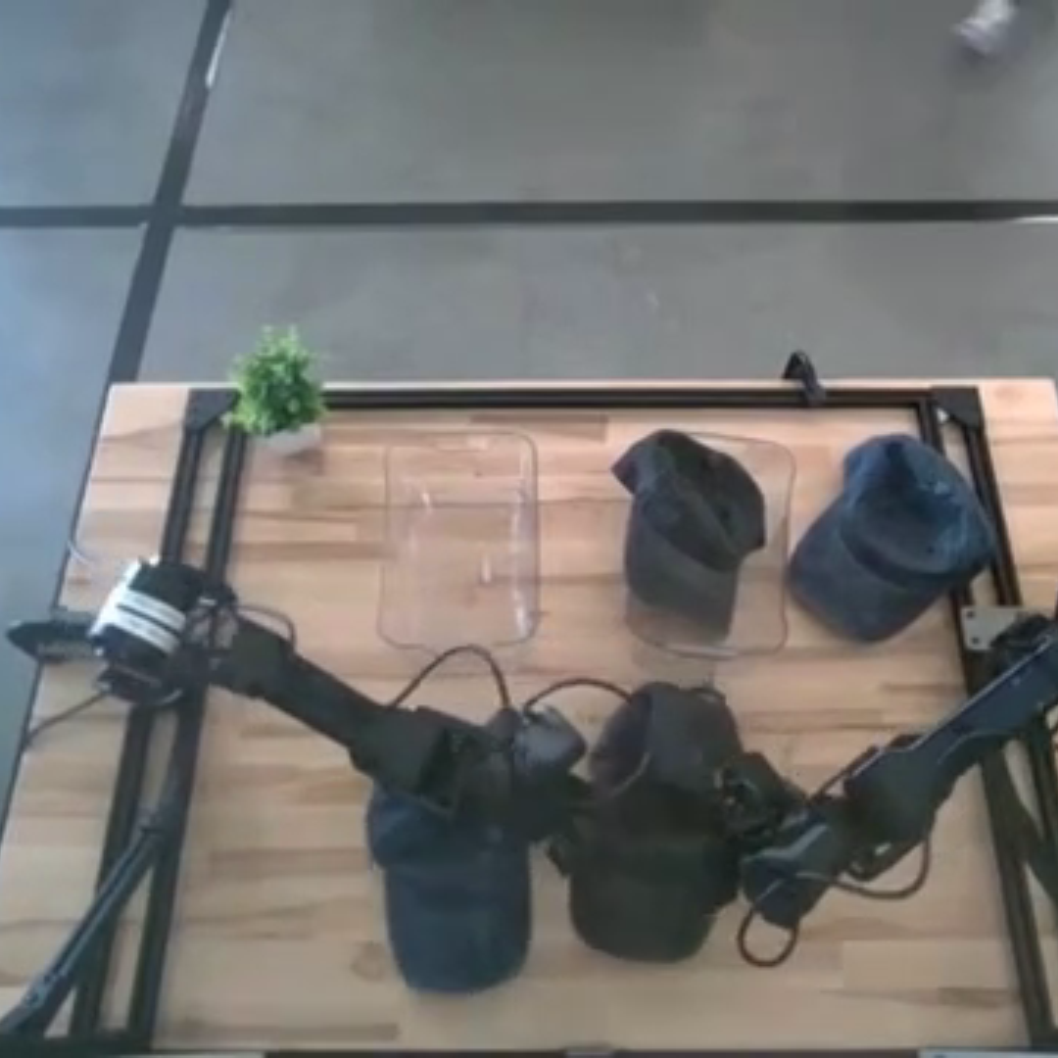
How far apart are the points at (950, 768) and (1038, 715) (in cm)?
8.2
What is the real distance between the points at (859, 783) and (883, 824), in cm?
3.6
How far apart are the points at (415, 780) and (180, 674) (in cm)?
21.8
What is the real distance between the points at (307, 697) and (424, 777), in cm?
13.6
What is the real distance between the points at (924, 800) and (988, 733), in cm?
7.9
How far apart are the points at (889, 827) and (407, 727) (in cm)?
39.9
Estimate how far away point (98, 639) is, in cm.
67.1
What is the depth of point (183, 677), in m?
0.67
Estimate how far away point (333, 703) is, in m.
0.73
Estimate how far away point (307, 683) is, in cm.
71.6
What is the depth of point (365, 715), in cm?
75.8
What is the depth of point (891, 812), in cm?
74.5
